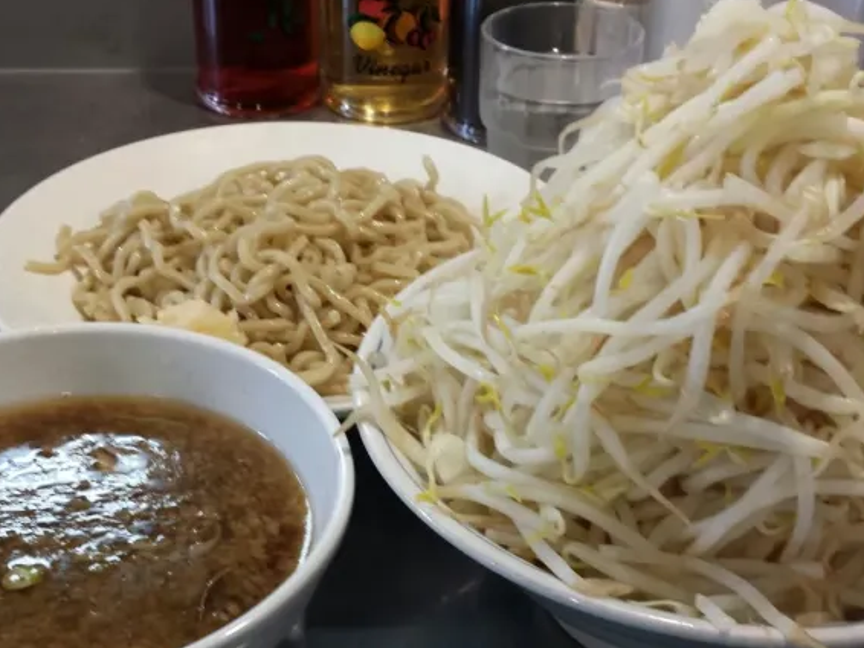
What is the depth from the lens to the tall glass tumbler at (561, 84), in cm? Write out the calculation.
Opposite edges: (479, 57), (642, 57)
Actual span across the view ≈ 7.9 cm
Span in the image = 642 - 479 = 163 px
Focal length ≈ 980 px
Distance from the camera = focal length · actual span / span in the image = 980 · 7.9 / 163 = 47.5 cm
